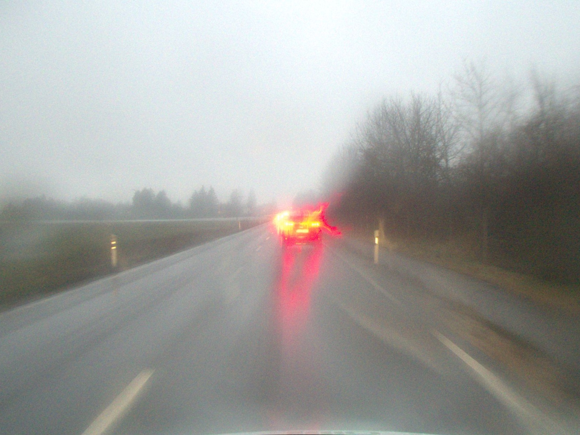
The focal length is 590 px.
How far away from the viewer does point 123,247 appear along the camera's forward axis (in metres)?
19.4

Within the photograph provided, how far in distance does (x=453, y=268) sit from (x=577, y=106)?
6245mm

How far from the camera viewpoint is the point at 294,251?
24.5 m

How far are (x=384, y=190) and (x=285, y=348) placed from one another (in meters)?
44.7

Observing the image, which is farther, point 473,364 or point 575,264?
point 575,264

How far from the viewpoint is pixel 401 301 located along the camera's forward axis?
10603 millimetres

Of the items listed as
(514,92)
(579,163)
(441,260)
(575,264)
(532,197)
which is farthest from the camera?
(514,92)

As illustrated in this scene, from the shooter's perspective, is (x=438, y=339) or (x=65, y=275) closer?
(x=438, y=339)

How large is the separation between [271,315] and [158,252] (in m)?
18.6

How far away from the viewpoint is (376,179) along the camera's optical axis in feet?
170

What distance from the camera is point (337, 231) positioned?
80.8 feet

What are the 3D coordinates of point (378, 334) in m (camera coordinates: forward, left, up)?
(7.74, -1.18, -1.48)

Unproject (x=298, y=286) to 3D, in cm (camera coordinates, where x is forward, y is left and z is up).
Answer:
(2439, -35, -276)

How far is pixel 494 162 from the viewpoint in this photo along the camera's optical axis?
22.1 metres

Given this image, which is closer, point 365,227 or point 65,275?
point 65,275

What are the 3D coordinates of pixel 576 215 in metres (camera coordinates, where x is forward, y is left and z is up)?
(16.04, -7.94, 0.04)

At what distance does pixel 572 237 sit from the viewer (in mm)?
15712

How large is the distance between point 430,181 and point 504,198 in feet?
57.0

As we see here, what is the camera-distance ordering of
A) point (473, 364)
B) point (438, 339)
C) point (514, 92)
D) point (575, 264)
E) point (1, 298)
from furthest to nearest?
point (514, 92) > point (575, 264) > point (1, 298) > point (438, 339) > point (473, 364)

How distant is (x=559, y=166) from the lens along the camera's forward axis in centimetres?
1567

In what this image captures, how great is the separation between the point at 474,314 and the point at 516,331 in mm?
1524

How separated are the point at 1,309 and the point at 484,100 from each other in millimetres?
27943

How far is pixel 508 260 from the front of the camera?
20.4 m
